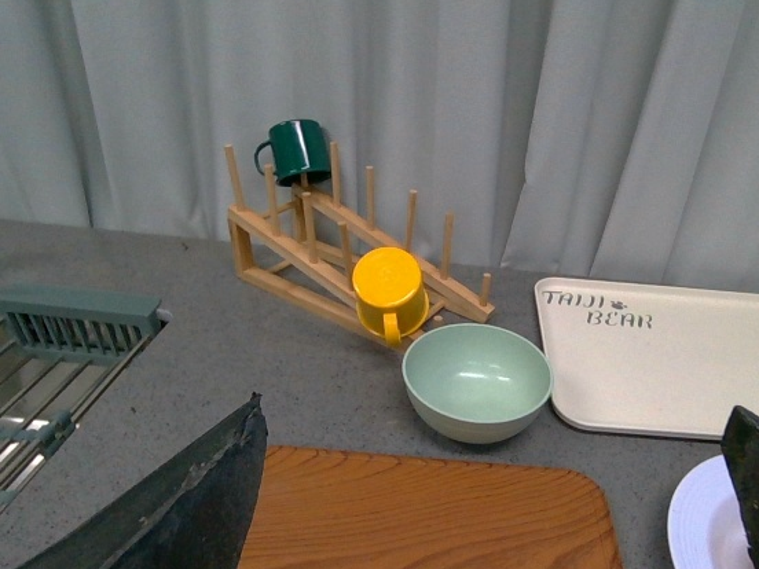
| end effector approach distance the wooden board at pixel (371, 547) | 7in |
| the wooden board at pixel (371, 547) lateral displacement relative to the gripper | left by 2in |
| wrist frame vert delta from the tool axis to the wooden board at pixel (371, 547) | down by 10in |
